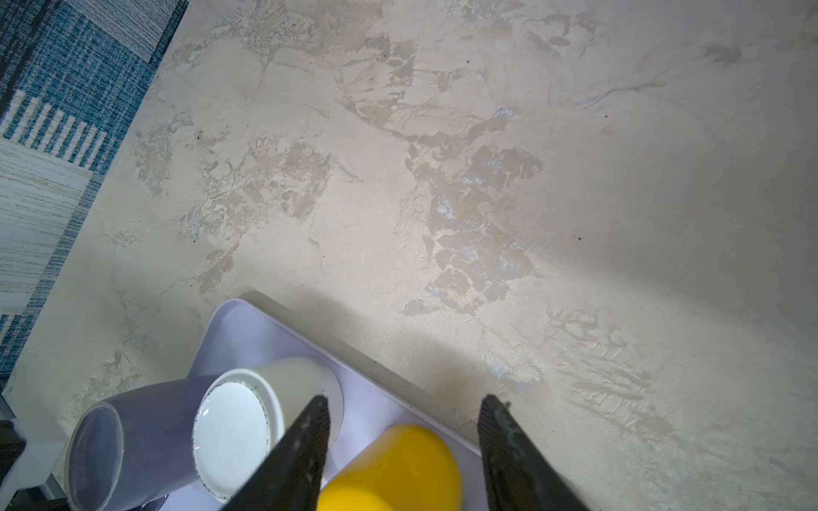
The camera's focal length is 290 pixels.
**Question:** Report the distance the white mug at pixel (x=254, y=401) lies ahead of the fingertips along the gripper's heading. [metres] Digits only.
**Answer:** 0.072

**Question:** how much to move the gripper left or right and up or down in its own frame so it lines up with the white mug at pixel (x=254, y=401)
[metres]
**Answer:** left 0.100, then down 0.086

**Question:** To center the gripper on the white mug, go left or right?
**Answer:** left

